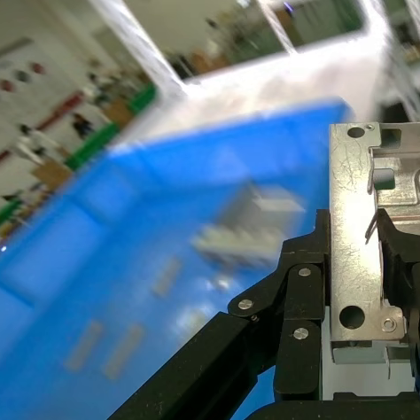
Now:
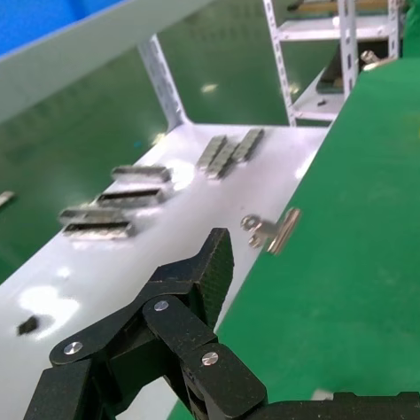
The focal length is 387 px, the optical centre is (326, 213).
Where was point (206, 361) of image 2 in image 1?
on the gripper
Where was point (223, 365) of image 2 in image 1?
on the gripper
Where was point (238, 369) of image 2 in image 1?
on the gripper
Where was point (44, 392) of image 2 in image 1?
on the gripper
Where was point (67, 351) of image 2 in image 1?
on the gripper
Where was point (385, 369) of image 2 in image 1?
out of view
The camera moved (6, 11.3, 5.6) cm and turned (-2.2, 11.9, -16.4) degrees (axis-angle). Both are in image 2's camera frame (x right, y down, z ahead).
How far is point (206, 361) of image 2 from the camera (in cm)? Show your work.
Match in image 1: it moves with the camera, so can't triangulate
Depth by eye ≈ 8.6 cm
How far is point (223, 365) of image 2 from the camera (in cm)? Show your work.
Match in image 1: it moves with the camera, so can't triangulate
Depth by eye ≈ 8.5 cm
